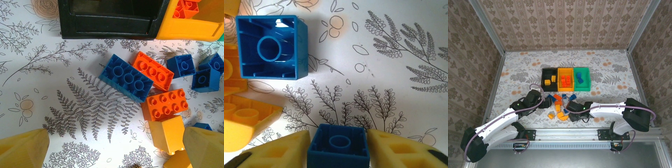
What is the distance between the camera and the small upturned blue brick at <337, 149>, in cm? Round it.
7 centimeters

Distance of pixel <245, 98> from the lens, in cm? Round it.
10 centimeters

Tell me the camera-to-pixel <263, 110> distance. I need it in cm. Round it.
9 centimeters

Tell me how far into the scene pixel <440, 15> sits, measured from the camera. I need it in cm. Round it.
8 centimeters

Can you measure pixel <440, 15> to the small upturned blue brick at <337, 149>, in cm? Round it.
10 centimeters

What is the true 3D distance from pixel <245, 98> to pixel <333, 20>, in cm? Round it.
8 centimeters

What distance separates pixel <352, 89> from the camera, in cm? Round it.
9 centimeters

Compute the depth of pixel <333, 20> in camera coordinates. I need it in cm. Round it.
9 centimeters

